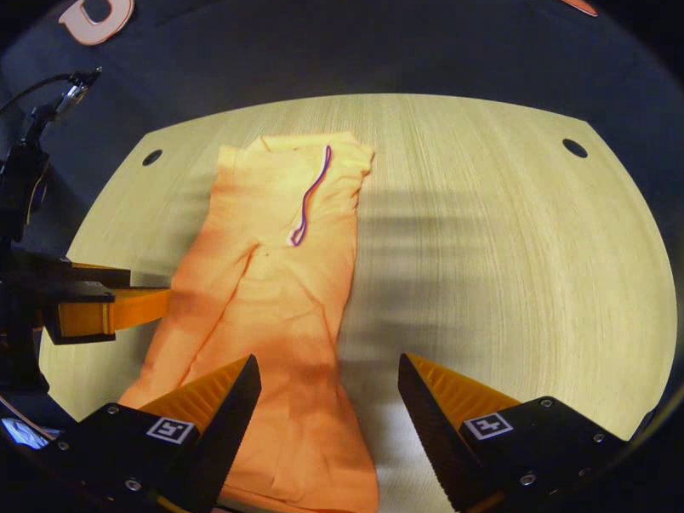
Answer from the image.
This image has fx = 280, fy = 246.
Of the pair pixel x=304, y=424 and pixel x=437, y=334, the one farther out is pixel x=437, y=334.
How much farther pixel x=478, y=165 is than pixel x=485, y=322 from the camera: 10.0 centimeters.
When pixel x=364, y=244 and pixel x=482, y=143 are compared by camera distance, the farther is pixel x=482, y=143.
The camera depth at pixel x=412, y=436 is 17.6 centimeters.
